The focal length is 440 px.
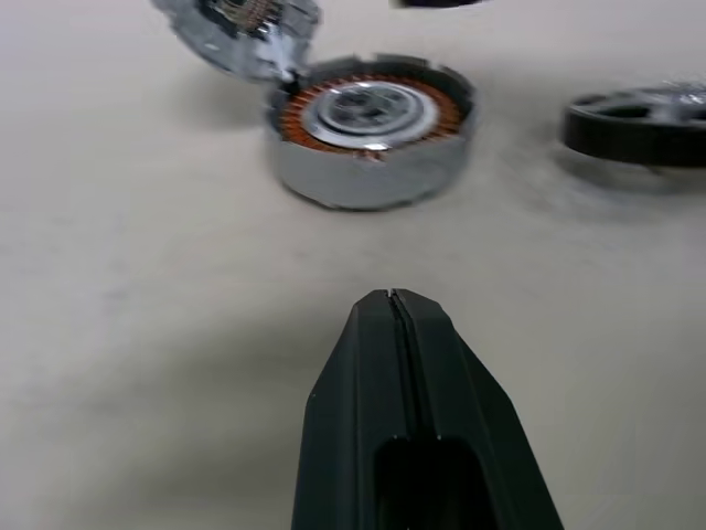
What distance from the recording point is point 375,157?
0.16m

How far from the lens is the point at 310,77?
0.20 meters

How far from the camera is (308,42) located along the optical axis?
0.21m

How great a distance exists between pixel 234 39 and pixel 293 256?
99 mm

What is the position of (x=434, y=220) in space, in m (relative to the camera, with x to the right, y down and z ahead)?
(0.031, -0.017, 0.166)

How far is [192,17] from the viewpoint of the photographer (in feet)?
0.55

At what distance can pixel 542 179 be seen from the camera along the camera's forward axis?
0.18 meters

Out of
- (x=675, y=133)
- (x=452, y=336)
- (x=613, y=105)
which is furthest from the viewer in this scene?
(x=613, y=105)

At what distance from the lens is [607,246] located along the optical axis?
14.9 cm

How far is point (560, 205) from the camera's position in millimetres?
166

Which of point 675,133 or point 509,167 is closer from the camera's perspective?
point 675,133

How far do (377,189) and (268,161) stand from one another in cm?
6.7

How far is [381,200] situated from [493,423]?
0.11 metres

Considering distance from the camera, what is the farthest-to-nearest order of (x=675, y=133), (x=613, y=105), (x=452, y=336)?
(x=613, y=105), (x=675, y=133), (x=452, y=336)

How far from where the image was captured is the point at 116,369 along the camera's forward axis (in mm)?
129

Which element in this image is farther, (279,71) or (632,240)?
(279,71)

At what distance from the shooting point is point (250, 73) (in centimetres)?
18.3

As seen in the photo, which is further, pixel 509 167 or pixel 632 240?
pixel 509 167

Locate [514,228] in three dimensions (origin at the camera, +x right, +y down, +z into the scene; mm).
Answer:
(60, -14, 159)

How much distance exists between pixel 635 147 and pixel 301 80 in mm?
141

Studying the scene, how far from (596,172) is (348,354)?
0.512ft

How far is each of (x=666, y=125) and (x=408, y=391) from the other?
0.14 metres

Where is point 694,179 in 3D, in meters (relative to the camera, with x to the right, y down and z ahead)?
(0.136, -0.034, 0.170)
